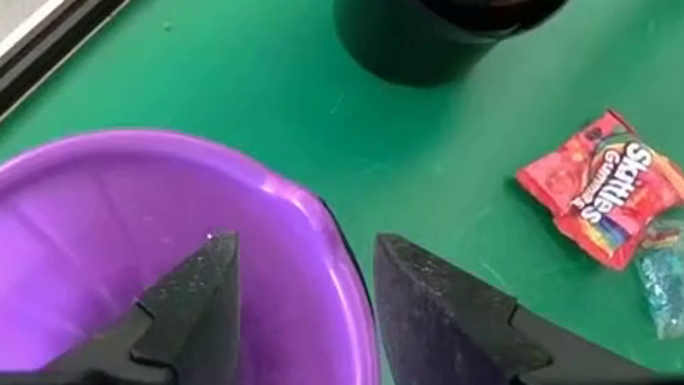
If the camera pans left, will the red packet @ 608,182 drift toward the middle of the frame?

no

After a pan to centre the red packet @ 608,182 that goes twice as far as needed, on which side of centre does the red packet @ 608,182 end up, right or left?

left

